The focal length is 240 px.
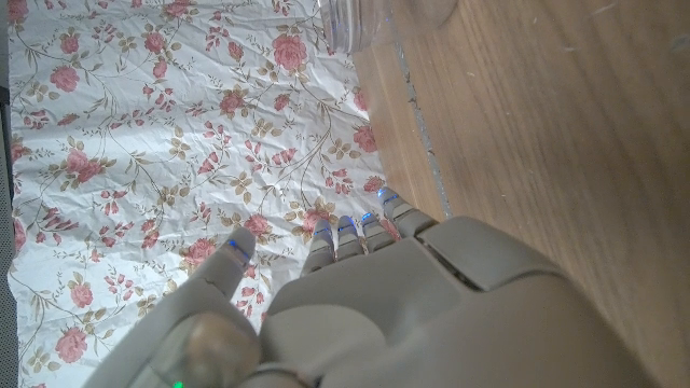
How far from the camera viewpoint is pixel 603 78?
9.6cm

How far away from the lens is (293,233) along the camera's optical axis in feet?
1.619

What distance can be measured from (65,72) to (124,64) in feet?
0.470

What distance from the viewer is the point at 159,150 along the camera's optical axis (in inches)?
21.65

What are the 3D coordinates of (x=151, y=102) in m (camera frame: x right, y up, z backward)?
(-0.447, 0.211, -0.574)

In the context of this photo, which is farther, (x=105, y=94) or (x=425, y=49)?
(x=105, y=94)

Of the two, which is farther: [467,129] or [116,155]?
[116,155]

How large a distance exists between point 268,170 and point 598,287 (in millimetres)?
504

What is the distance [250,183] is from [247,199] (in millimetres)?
33

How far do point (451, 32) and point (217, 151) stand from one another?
50.8 cm

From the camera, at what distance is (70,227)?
0.506 metres

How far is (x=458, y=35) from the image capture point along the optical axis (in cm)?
17.4

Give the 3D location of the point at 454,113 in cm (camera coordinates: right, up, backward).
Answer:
(9.7, 6.7, -20.4)

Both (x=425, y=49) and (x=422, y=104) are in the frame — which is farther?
(x=422, y=104)

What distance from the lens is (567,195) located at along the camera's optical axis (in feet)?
0.403

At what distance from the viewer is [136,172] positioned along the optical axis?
54.1 cm

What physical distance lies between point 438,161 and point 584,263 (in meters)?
0.151

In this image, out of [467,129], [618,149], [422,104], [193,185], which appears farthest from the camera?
[193,185]

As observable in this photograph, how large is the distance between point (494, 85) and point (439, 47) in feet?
0.235

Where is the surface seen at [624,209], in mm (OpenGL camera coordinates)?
(117, -4, -100)

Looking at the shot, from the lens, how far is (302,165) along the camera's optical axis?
523mm

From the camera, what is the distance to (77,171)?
54.7 centimetres

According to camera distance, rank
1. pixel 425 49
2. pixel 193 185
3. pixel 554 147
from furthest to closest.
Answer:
pixel 193 185
pixel 425 49
pixel 554 147
